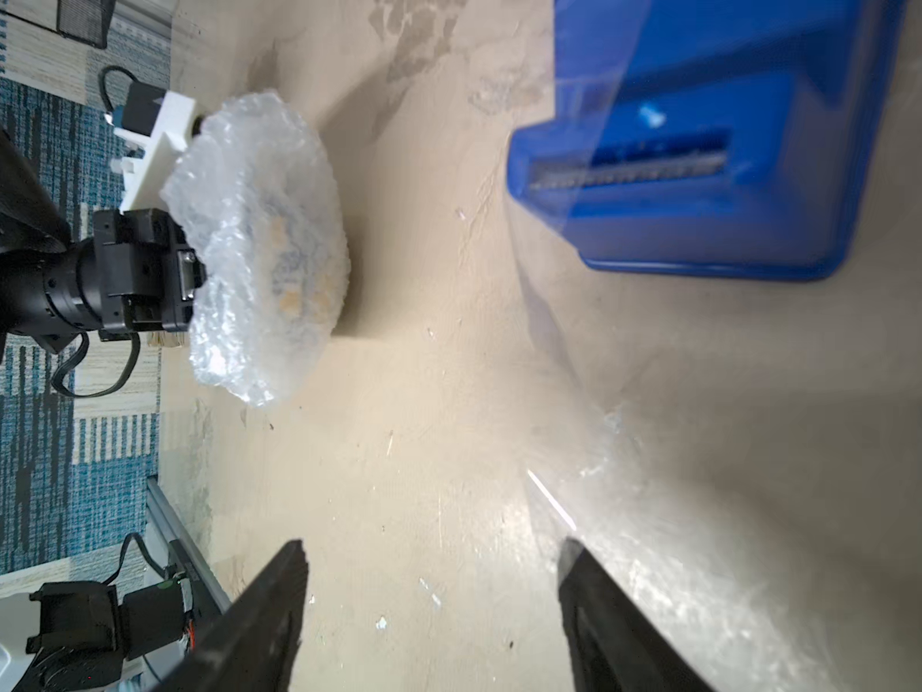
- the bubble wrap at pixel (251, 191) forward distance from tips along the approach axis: 9.4cm
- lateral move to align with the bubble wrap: Left: 7.0cm
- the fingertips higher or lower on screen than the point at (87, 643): Higher
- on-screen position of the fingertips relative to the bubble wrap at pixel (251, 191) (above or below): Below
